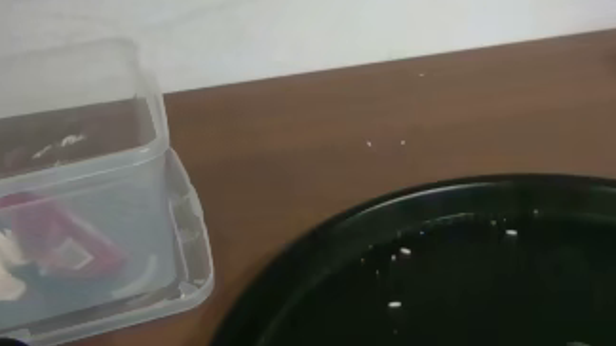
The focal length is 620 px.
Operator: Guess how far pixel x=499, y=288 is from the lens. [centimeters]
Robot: roughly 35.3 cm
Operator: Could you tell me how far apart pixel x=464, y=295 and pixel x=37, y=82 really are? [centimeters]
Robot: roughly 44.7 cm
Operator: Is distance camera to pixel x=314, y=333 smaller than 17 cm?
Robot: no
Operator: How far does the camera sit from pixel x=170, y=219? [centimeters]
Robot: roughly 31.8 cm
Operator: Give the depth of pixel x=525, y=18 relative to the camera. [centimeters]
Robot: roughly 66.4 cm
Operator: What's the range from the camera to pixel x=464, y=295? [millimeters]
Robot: roughly 348 mm
